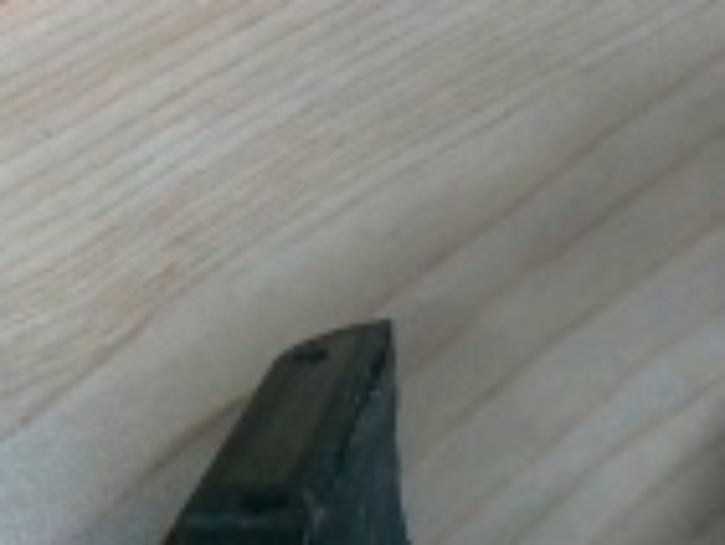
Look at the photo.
Taking depth into account, what's the distance between the surface at (100, 69) and the surface at (614, 146), in centimetres?
6.0 cm
distance camera the surface at (100, 69)
Give it in centimetres.
13.7 cm
Tell me if the surface at (614, 146) is beyond 30 cm from the camera. True or false?
false
Is distance camera to the surface at (691, 295) smaller than 7 cm? True or false?
false
